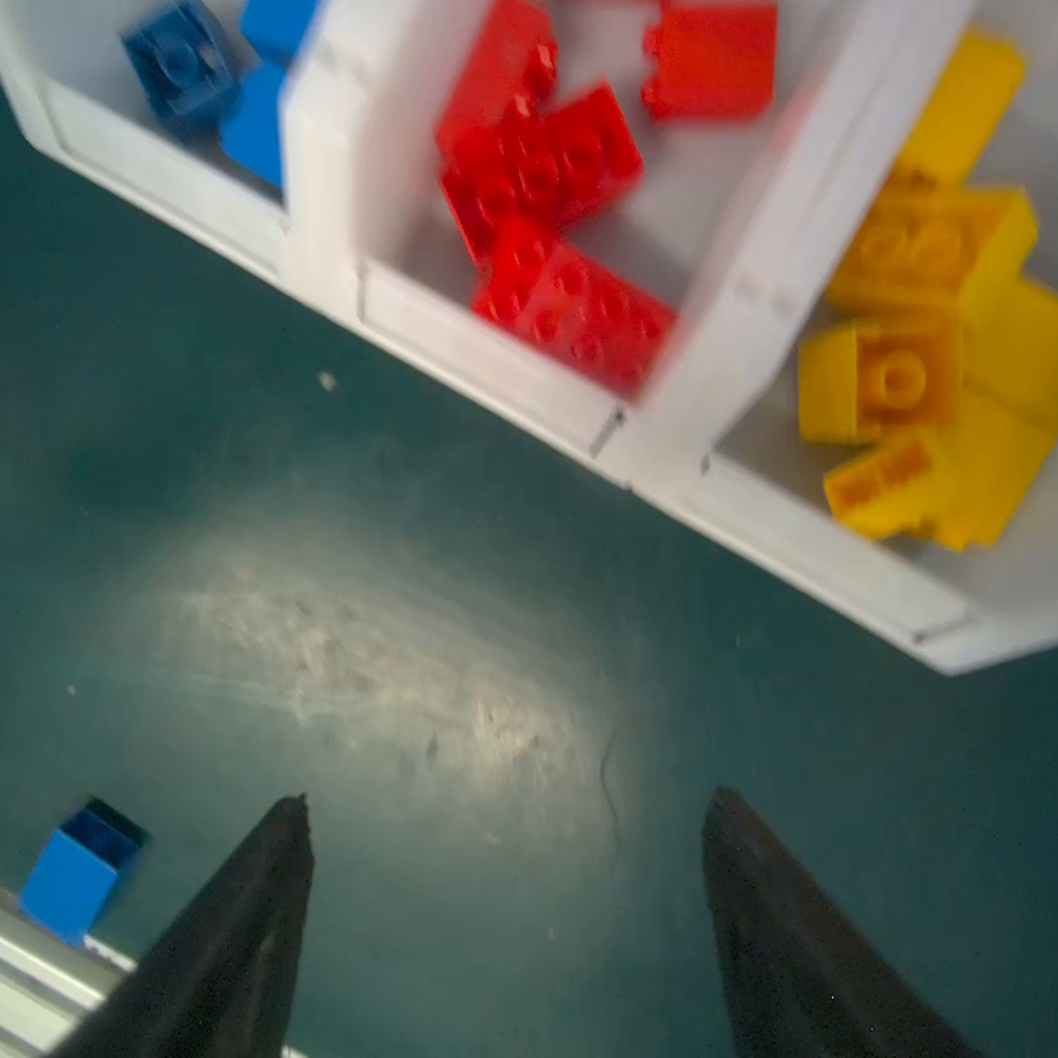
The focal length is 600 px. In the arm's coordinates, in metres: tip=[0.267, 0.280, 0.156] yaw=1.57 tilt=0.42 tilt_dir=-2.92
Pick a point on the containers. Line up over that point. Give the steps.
Containers: pixel (468, 340)
Spot straight below the gripper: (520, 607)
Offset right in the image ≈ -0.015 m
Offset up in the image ≈ 0.090 m
Image right, in the arm's axes = (cos(yaw), sin(yaw)) = (cos(1.57), sin(1.57)) = (0.001, 1.000)
Image up, in the arm's axes = (-sin(yaw), cos(yaw)) = (-1.000, 0.001)
Move = offset right * image right + offset up * image up = -0.015 * (0.001, 1.000) + 0.090 * (-1.000, 0.001) = (-0.090, -0.015) m
Goal = tip + move = (0.267, 0.280) + (-0.090, -0.015) = (0.177, 0.265) m
Distance to move = sqrt((-0.090)^2 + (-0.015)^2) = 0.091 m
Lined up already (within 0.02 m)? 0.091 >= 0.02, so no
